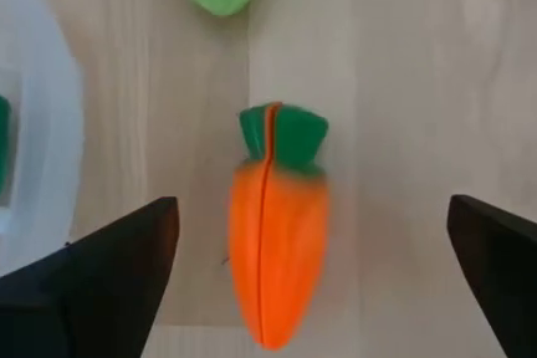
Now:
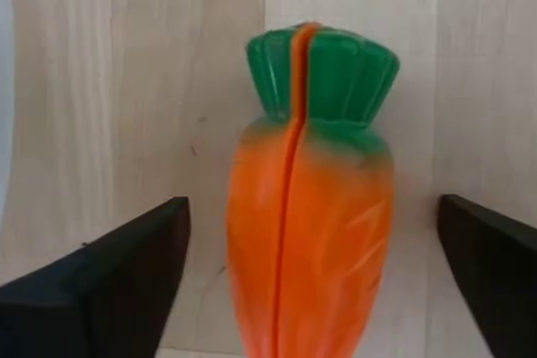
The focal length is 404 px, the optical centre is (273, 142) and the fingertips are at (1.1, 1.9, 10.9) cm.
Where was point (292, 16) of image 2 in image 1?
[265, 98]
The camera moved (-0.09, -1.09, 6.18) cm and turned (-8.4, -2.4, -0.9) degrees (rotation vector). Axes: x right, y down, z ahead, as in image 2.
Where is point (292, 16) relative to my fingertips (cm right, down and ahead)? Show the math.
Match in image 1: (265, 98)
Lens distortion: small
Corrected for the turn = (265, 98) rotated by (8.4, 2.4, 0.9) degrees = (283, 37)
Shift in y = 37 − 16 = 21 px
Pixels from centre = 37 − 142 = -105 px
Depth = (focal length × move down − pixels from centre × move ahead) ÷ shift = (404 × (-1.09) − (-105) × 6.18) ÷ 21 = (-440.36 − (-648.9)) ÷ 21 = 208.54 ÷ 21 = 9.9 cm
Right of the camera = (x − centre x) × depth ÷ focal length = (292 − 273) × 9.9 ÷ 404 = 0.5 cm
Down from the camera = (y − centre y) × depth ÷ focal length = (16 − 142) × 9.9 ÷ 404 = -3.1 cm
From the fingertips = (right, down, depth) − fingertips = (0.5, -3.1, 9.9) − (1.1, 1.9, 10.9) = (-0.6, -5.0, -1.0) cm
If I closed now, would that point be between the fingertips? no
